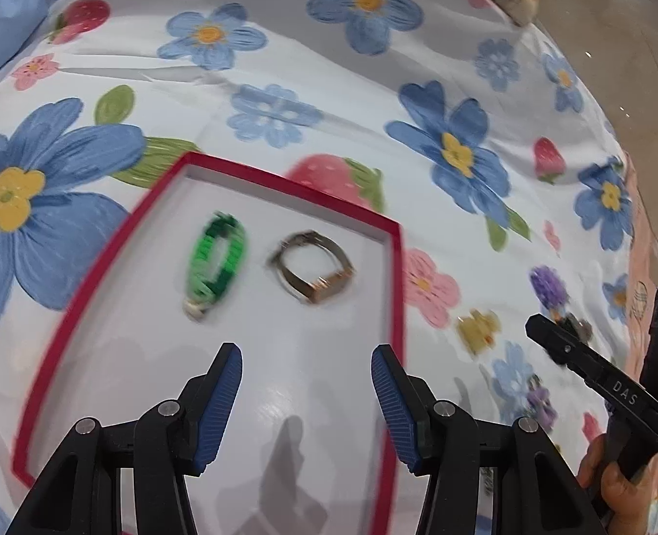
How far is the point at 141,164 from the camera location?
0.221 metres

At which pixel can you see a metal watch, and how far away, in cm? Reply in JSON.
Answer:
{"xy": [313, 268], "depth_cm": 24.5}

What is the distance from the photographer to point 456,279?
11.97 inches

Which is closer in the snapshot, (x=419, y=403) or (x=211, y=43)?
(x=419, y=403)

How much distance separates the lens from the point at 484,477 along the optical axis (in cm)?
18.6

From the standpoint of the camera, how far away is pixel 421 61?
1.263 ft

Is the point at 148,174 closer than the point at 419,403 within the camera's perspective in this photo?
No

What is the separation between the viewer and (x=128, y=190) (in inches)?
8.06

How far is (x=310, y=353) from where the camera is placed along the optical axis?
0.202 meters

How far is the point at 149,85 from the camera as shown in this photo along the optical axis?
26.3cm

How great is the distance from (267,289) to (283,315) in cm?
2.3

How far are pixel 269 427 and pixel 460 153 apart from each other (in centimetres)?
49.5

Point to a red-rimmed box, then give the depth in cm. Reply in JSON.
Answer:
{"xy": [398, 266], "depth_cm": 25.1}

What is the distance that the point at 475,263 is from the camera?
331mm

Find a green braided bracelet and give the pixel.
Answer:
(216, 264)

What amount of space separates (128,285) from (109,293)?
0.61 inches

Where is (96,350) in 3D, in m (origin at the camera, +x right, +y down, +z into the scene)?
(-0.144, 0.051, 0.140)

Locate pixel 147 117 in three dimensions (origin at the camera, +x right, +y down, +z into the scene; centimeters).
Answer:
(-19.0, -16.2, 24.8)

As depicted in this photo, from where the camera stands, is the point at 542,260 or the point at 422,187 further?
the point at 542,260

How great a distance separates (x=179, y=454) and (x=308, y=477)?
0.414ft
